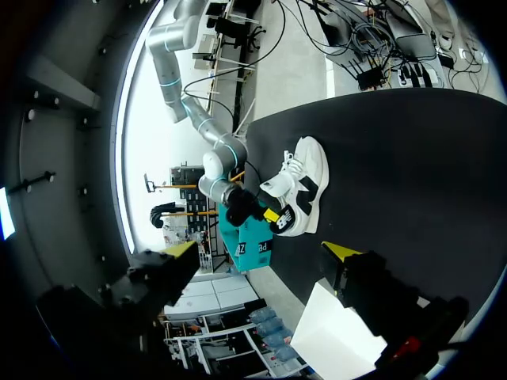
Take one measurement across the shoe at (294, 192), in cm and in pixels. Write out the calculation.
Actual span: about 24.1 cm
Endpoints: (294, 150), (294, 235)
Span in the image = 235 - 150 = 85 px
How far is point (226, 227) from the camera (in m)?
1.033
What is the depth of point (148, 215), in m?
2.964
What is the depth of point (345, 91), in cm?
106.9
